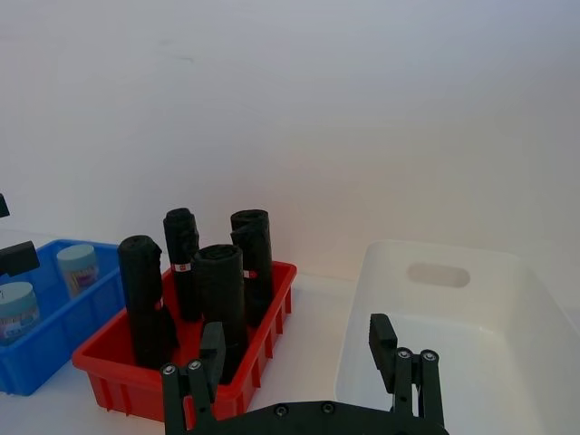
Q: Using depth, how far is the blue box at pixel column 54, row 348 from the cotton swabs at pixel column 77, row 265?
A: 135 millimetres.
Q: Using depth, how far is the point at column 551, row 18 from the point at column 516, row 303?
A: 335 millimetres.
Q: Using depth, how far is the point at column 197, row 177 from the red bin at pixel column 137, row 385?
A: 371 millimetres.
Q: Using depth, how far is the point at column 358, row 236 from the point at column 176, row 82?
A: 381 millimetres.
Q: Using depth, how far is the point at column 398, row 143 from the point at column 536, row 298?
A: 255 millimetres.
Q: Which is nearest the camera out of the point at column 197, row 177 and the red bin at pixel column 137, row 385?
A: The red bin at pixel column 137, row 385.
